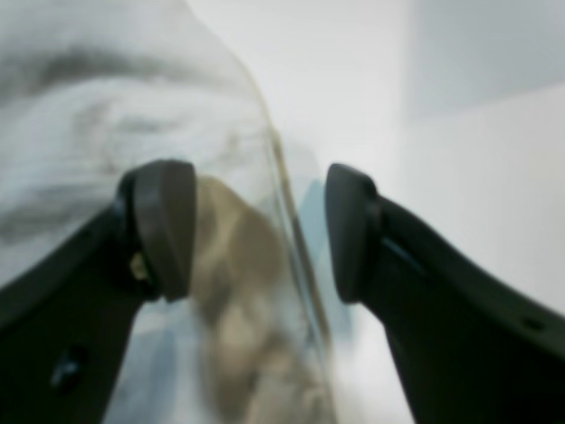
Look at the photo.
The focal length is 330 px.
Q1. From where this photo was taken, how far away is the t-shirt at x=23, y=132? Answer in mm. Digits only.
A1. 119

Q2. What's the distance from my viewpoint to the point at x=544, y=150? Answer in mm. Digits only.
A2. 129

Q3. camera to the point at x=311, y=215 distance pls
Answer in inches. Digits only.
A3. 4.8

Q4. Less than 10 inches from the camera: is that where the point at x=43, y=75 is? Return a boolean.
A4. true

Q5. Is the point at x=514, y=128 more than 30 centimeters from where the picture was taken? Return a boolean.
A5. false

